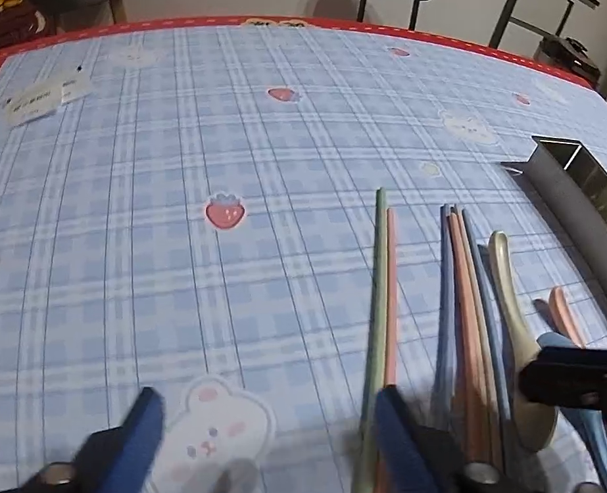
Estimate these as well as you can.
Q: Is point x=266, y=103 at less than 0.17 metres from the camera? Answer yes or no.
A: No
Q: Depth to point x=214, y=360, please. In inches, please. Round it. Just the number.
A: 7
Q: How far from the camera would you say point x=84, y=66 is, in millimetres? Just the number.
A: 355
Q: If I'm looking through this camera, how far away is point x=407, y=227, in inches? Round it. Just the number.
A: 11
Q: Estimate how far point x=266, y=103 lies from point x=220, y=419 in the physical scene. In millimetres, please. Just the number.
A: 265
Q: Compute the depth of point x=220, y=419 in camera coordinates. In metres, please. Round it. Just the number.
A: 0.17
